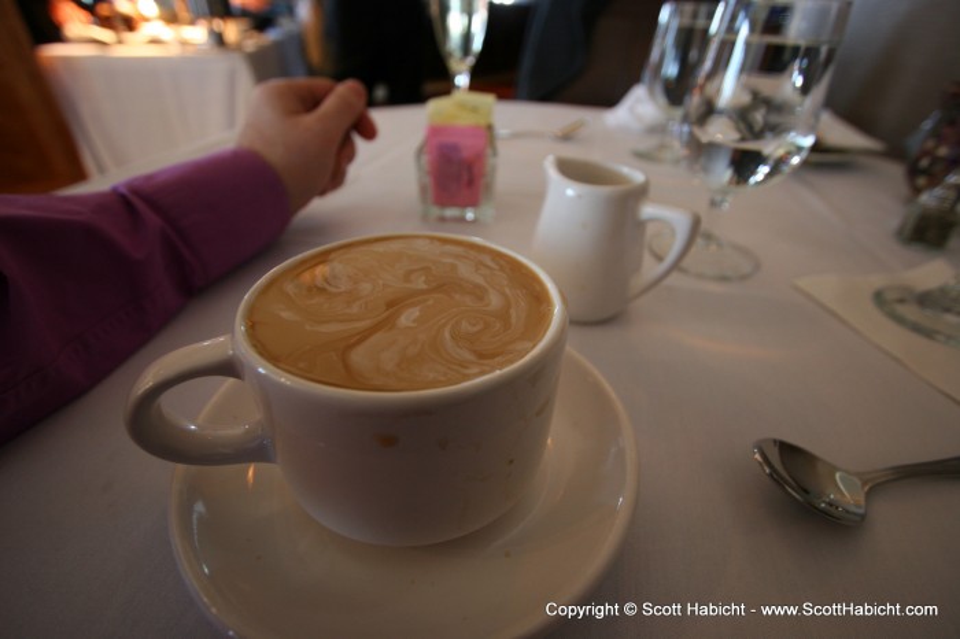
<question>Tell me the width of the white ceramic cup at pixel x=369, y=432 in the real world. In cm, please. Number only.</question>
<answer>7.9</answer>
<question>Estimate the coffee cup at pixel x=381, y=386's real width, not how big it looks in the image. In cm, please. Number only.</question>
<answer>8.3</answer>
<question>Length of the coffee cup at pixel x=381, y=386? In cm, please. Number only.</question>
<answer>11.8</answer>
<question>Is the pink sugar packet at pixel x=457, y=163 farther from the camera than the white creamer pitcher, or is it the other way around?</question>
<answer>pink sugar packet</answer>
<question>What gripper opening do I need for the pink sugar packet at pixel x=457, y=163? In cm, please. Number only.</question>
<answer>3.5</answer>
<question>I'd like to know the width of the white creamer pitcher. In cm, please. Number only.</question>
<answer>7.7</answer>
